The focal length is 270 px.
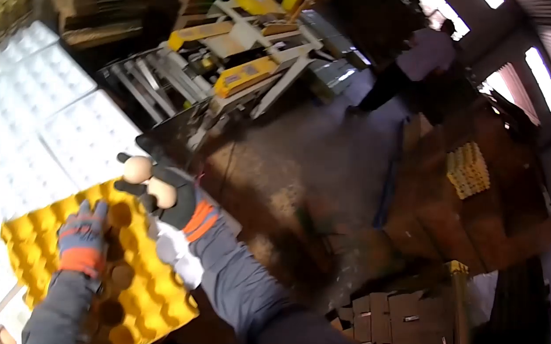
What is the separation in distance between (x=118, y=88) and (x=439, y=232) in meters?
2.118

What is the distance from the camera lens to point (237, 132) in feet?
5.975

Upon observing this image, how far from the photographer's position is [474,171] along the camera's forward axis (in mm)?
1666

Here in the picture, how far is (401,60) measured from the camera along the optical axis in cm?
249.2

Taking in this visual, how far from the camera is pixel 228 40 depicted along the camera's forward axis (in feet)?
3.279

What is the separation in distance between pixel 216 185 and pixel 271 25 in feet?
2.871

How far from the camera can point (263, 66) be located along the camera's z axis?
109.7cm

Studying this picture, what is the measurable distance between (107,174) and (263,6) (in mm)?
1056

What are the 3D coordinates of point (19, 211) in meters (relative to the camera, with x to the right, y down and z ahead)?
(-0.483, 0.067, 0.335)

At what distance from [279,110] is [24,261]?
6.101 feet

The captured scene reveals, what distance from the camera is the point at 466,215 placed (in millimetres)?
1664

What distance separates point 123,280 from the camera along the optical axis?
372 millimetres

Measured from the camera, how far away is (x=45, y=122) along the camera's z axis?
0.434 m

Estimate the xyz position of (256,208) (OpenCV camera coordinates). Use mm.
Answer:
(-111, 219, 1609)

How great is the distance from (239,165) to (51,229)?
139.4cm

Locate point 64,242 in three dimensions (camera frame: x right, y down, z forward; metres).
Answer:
(-0.296, 0.097, 0.286)

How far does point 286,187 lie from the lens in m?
1.816
